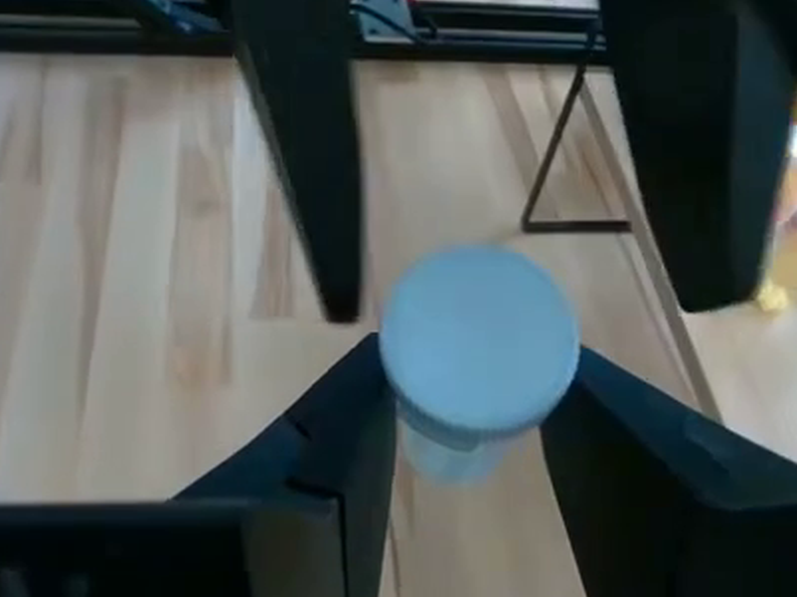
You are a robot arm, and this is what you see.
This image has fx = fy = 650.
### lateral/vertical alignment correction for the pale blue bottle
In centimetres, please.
0.4 cm left and 1.5 cm up.

